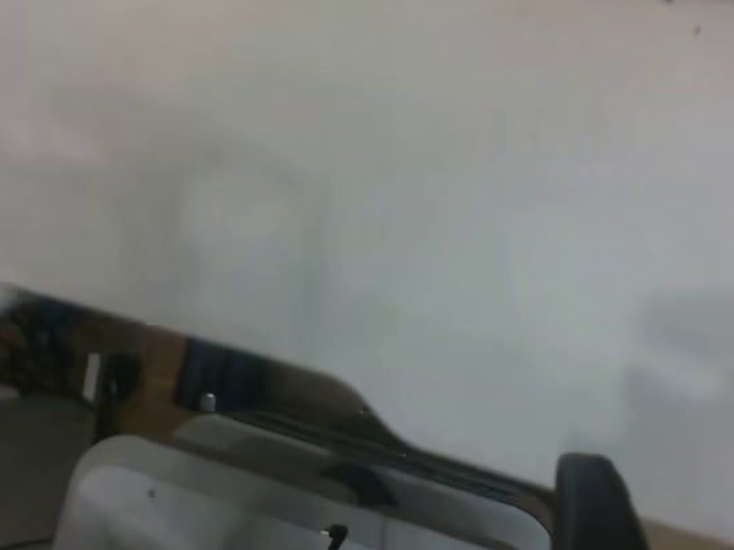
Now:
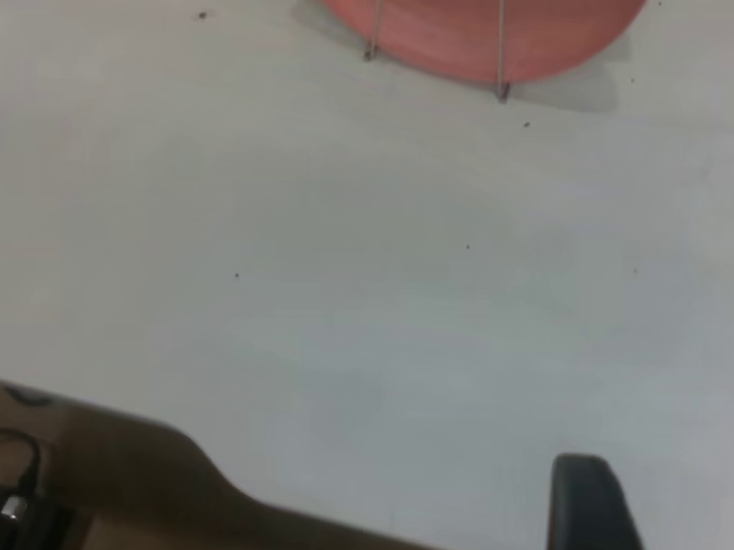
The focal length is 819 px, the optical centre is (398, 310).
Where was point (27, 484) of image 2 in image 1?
hidden
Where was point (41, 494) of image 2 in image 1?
hidden
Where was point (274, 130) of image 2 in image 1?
[410, 58]
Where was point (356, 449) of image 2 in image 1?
[507, 407]
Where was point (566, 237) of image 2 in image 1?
out of view
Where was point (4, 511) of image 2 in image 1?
hidden
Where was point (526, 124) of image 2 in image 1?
[701, 26]
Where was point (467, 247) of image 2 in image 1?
[624, 188]
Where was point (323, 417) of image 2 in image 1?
[474, 375]
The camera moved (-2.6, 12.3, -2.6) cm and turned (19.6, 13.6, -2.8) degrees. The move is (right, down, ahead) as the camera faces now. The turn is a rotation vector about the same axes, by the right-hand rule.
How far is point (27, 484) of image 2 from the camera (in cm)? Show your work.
Same point in image 1: hidden, so can't triangulate
Depth ≈ 134.9 cm
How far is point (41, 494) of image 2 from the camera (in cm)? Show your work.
Same point in image 1: hidden, so can't triangulate
Depth ≈ 134.3 cm
